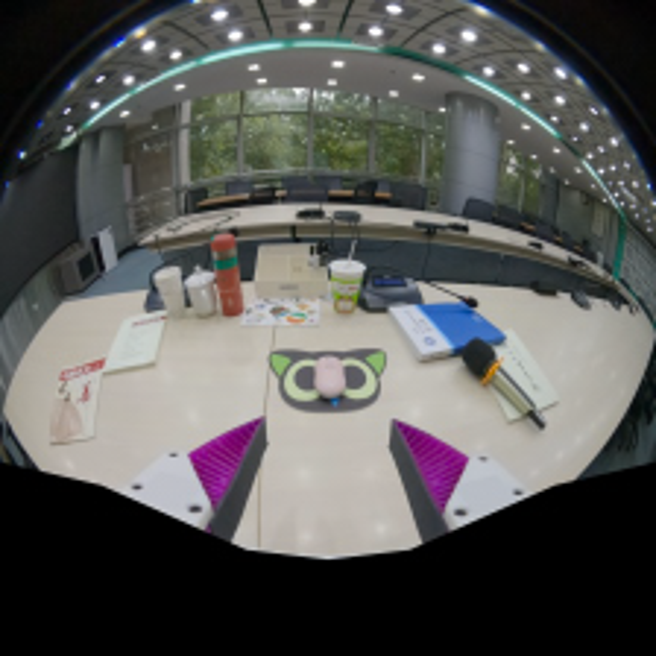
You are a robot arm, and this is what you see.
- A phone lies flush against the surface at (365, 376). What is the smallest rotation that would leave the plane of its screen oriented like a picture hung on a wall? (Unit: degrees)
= 90
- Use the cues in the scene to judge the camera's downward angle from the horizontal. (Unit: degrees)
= 36
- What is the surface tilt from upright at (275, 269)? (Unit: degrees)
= 56
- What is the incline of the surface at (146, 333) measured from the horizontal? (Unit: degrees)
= 0
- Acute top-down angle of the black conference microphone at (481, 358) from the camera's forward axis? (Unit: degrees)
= 37
